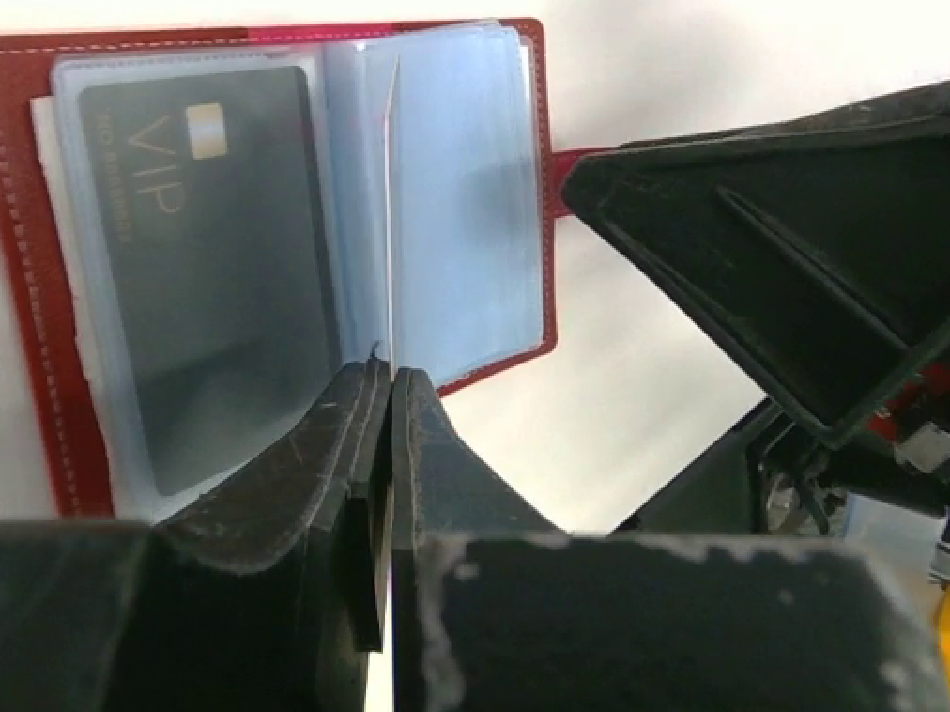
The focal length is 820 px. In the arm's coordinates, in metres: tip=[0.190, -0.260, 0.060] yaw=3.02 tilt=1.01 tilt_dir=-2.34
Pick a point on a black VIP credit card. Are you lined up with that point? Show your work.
Black VIP credit card: pixel (199, 139)
Where the gripper would land if it went straight down: (251, 338)
Offset right in the picture ~ -0.011 m
Offset up in the picture ~ 0.044 m
Picture right, in the arm's axes = (cos(yaw), sin(yaw)) = (cos(3.02), sin(3.02)) = (-0.993, 0.121)
Picture up, in the arm's axes = (-sin(yaw), cos(yaw)) = (-0.121, -0.993)
Move = offset right * picture right + offset up * picture up = -0.011 * (-0.993, 0.121) + 0.044 * (-0.121, -0.993) = (0.006, -0.045) m
New position = tip + move = (0.190, -0.260) + (0.006, -0.045) = (0.196, -0.305) m
Distance to move = sqrt(0.006**2 + (-0.045)**2) = 0.045 m
Lined up (within 0.02 m)? 0.045 >= 0.02, so no
